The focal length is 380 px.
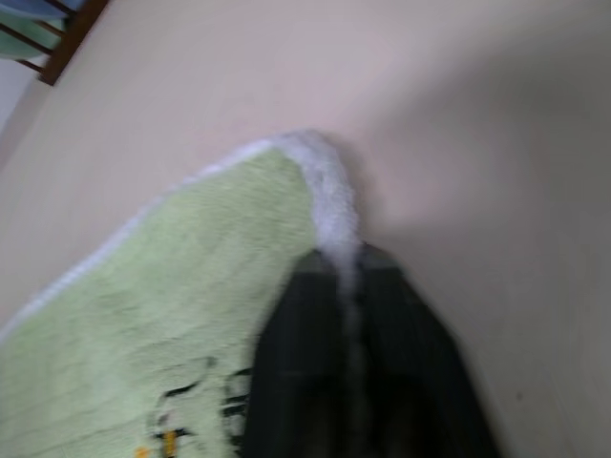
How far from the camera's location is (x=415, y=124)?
0.319ft

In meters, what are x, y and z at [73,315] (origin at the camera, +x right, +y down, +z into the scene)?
(-0.110, 0.042, 0.181)

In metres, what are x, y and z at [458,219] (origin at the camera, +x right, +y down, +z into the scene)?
(0.036, -0.002, 0.085)

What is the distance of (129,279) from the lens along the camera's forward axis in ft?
0.510

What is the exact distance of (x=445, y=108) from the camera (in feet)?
0.306

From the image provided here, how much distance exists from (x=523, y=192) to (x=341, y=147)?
4.9 centimetres

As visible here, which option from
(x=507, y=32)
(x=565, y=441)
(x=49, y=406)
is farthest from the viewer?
(x=49, y=406)

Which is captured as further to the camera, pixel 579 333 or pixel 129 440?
pixel 129 440

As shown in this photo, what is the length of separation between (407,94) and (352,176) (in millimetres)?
26

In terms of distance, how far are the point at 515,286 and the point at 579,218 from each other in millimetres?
17

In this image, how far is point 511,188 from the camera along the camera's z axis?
7.9cm

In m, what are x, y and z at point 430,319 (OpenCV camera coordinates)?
(0.024, 0.016, 0.068)

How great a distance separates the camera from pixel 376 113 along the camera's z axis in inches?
4.13

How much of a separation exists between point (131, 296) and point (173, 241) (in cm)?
3.1

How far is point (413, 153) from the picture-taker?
9.5 cm

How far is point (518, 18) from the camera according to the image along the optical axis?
8.8 cm

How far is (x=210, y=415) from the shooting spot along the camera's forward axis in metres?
0.104

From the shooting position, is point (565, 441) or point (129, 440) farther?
point (129, 440)

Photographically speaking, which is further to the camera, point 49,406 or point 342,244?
point 49,406

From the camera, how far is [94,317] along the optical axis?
16.5cm

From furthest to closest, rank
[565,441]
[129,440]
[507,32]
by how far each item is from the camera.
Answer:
[129,440] → [507,32] → [565,441]

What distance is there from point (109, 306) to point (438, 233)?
13.8cm

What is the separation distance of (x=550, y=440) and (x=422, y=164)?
2.42 inches
